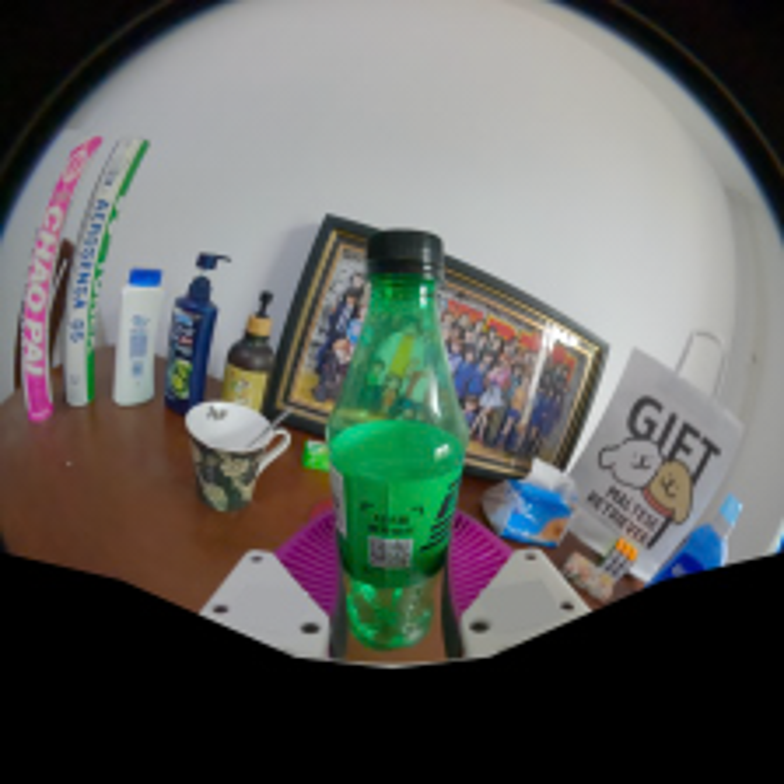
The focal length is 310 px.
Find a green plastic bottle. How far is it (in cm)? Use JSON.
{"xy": [397, 428], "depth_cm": 8.9}
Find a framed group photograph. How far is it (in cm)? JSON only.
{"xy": [526, 376], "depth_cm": 54.2}
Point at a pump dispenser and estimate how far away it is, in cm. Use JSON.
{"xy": [194, 316], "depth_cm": 34.4}
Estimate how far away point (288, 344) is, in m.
0.463
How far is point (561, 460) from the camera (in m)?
0.574
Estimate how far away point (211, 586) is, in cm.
18.6
